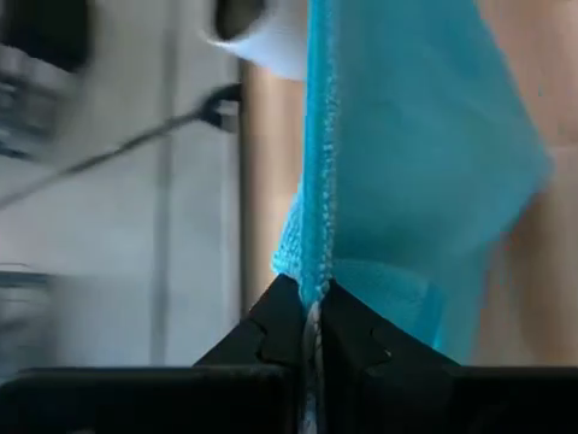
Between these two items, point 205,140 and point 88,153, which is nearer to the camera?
point 205,140

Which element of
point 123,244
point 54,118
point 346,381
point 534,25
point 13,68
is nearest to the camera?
point 346,381

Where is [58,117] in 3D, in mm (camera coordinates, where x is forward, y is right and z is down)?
(3174, -1937, -834)

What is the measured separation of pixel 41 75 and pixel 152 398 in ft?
12.304

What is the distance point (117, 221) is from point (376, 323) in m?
2.661

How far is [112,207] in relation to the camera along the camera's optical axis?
2.536 meters

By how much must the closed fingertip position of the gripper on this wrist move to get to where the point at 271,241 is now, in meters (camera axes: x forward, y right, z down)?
(0.437, -0.030, 0.015)

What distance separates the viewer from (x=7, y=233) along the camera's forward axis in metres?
3.167

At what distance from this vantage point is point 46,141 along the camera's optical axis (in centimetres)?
318.4

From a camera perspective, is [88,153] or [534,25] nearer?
[534,25]

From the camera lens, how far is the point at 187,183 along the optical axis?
2.161m

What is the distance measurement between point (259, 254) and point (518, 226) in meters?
0.317

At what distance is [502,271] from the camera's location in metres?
0.381

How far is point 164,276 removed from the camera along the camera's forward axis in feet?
6.965

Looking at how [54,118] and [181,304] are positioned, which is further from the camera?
[54,118]

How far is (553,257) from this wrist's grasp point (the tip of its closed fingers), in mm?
344

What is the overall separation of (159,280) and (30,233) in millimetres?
1617

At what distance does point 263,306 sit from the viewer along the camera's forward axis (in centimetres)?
7.9

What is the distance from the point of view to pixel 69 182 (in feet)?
9.581

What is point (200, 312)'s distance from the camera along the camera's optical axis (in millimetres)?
1923

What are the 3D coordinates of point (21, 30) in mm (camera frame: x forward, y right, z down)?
(2604, -1858, -1290)

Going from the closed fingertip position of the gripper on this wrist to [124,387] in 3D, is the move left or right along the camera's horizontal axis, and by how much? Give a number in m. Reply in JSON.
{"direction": "left", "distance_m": 0.020}

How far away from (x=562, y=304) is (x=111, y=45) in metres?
3.437

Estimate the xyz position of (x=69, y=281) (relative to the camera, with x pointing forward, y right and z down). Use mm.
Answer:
(2673, -1557, 456)

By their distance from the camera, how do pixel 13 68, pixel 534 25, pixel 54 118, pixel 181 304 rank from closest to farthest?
pixel 534 25 < pixel 181 304 < pixel 13 68 < pixel 54 118

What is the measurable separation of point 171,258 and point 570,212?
1990mm

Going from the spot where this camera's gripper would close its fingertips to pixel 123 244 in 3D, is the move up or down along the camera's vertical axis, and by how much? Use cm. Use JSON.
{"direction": "down", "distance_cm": 15.1}
